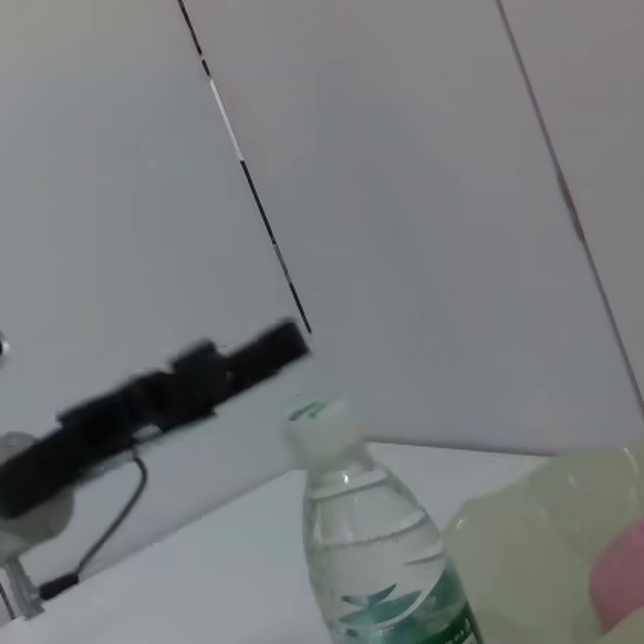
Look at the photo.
Input: With y measured upward from the image's bottom edge, is the y of the white cap at <322, 432> less than the y of the bottle at <389, 595>?
Output: no
Input: After a quarter turn clockwise of the image, which of the bottle at <389, 595> or the white cap at <322, 432> lies closer to the left edge?
Output: the bottle
